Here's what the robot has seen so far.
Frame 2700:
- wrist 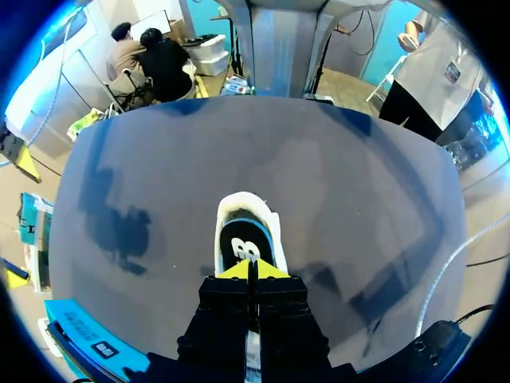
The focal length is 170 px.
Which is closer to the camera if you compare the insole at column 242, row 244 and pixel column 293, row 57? insole at column 242, row 244
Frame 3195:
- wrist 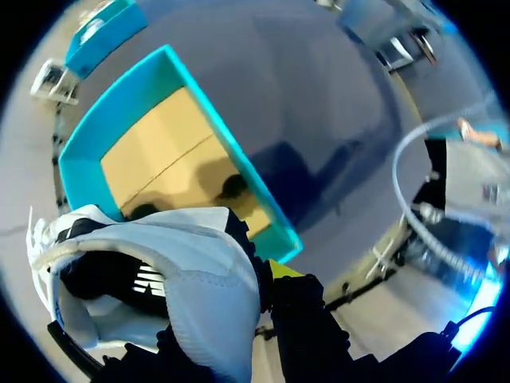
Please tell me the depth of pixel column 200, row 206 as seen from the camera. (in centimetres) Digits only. 31.9
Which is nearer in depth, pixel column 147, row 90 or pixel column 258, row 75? pixel column 147, row 90
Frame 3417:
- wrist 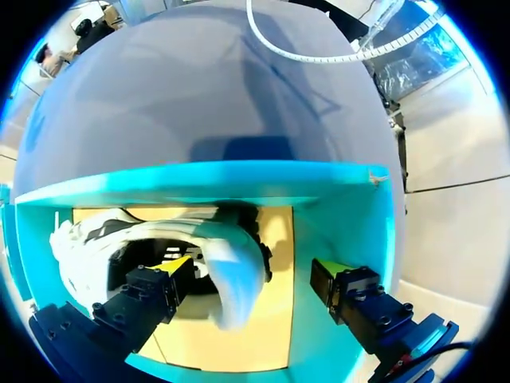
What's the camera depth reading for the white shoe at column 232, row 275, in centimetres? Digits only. 6.8
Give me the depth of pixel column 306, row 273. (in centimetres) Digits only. 15.1
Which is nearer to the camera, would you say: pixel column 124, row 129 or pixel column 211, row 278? pixel column 211, row 278
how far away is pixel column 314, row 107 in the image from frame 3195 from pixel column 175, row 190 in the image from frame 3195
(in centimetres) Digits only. 34.5
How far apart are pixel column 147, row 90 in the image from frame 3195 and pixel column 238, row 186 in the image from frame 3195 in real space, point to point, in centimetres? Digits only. 26.9
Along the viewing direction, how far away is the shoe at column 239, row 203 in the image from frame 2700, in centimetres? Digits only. 16.0
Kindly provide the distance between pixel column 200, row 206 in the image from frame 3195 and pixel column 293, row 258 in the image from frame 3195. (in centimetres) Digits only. 22.5
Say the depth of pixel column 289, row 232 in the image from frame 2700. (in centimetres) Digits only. 26.3
